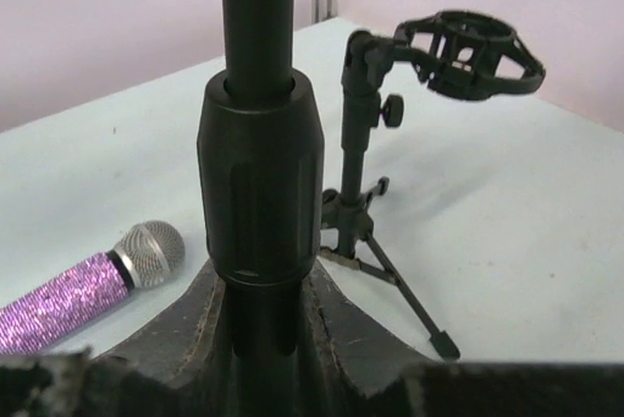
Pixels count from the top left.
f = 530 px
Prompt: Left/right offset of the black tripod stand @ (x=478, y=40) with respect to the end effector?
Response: 12.8 cm right

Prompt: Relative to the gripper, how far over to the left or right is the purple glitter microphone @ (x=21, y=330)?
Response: 16.9 cm left

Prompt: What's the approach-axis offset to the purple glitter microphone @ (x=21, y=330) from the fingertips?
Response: 7.8 cm

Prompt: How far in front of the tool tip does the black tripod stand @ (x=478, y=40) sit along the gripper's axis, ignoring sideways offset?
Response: 19.8 cm

